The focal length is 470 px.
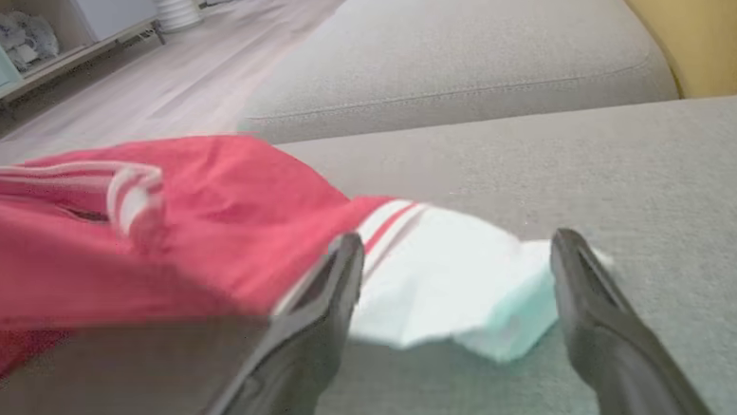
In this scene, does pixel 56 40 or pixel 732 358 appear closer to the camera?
pixel 732 358

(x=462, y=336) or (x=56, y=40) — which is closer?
(x=462, y=336)

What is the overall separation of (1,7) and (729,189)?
3.15m

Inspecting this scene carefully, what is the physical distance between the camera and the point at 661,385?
0.200ft

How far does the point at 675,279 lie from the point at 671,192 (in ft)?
0.21

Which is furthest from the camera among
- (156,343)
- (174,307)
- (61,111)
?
(61,111)

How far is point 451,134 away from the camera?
1.136ft

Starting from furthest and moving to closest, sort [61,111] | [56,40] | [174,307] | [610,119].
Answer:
[56,40]
[61,111]
[610,119]
[174,307]

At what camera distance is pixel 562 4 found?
605 millimetres

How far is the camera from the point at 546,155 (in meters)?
0.28

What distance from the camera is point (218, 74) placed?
2187 millimetres

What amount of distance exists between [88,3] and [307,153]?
2.79 m

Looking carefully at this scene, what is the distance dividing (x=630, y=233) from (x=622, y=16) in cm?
49.8

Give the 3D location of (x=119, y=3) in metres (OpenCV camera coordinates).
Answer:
(-1.348, -1.121, 2.795)

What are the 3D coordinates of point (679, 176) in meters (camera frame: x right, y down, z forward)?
(0.165, -0.017, 0.224)

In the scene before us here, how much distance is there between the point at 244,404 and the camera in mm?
71

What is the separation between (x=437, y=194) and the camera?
273 mm

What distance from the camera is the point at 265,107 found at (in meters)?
0.62

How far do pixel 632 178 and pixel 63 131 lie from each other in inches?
89.86

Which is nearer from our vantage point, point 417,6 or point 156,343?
point 156,343

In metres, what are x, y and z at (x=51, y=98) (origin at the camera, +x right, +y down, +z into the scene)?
(-1.570, -0.548, 2.601)

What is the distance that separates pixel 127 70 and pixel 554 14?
2.63m

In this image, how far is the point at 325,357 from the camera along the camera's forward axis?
86 mm
